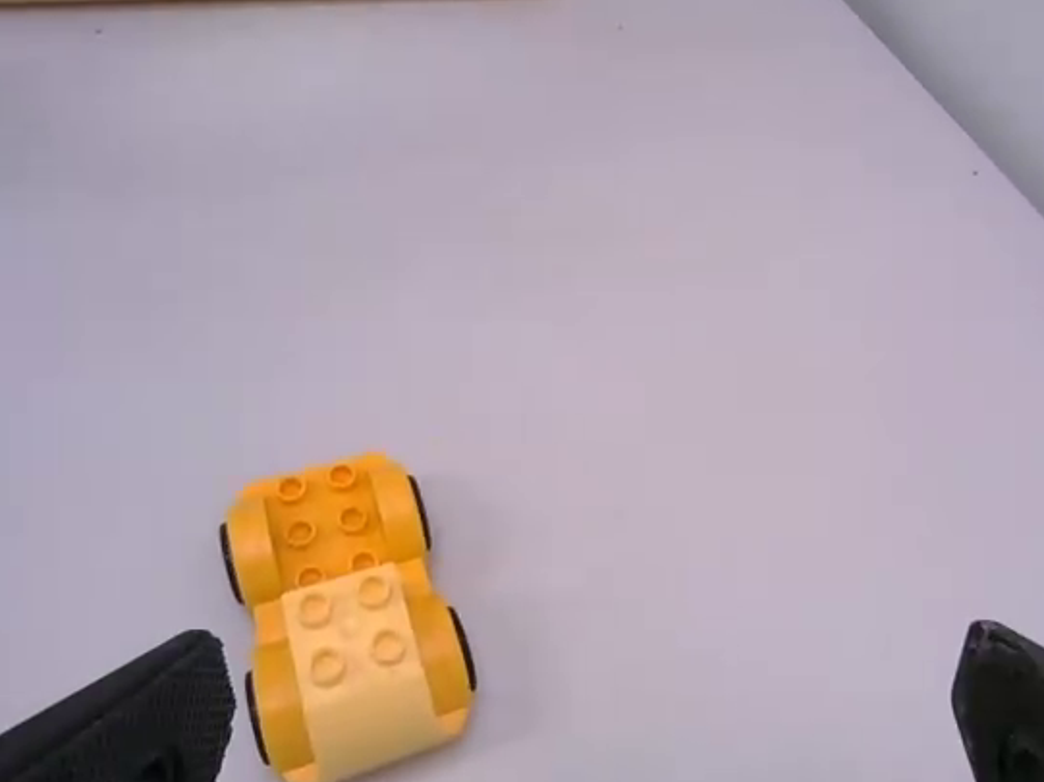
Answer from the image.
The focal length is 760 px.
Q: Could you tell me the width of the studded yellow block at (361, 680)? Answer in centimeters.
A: I'd estimate 5.9 cm.
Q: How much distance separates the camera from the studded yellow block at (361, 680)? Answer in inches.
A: About 7.9 in from the camera.
